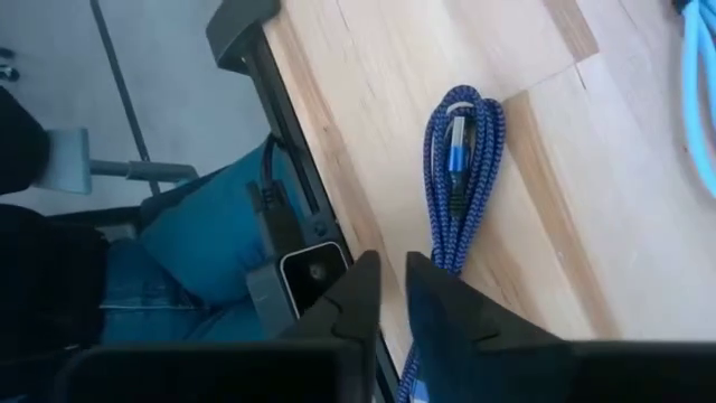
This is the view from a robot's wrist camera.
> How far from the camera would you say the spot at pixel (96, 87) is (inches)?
59 in
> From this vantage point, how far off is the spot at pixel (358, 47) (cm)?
19 cm
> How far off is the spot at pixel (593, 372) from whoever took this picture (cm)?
4 cm
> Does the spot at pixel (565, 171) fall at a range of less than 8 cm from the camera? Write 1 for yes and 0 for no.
0
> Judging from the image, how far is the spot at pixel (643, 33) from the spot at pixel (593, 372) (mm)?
141 mm
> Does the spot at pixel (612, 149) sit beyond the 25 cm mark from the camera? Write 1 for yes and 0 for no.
0
